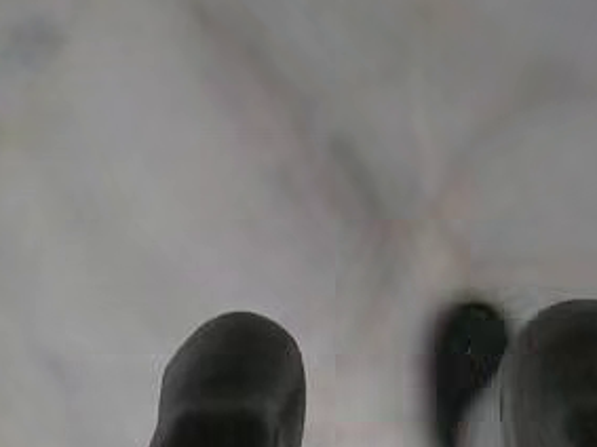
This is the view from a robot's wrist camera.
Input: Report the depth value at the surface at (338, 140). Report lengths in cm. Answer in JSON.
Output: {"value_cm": 60.3}
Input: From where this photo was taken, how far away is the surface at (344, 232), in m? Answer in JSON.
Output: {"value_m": 0.601}
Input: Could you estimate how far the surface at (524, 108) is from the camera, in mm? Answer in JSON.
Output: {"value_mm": 583}
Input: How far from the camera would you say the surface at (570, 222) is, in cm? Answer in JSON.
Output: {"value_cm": 57.8}
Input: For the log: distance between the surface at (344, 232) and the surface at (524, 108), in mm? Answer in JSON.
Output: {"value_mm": 147}
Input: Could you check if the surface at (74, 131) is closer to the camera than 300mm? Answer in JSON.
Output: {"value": false}
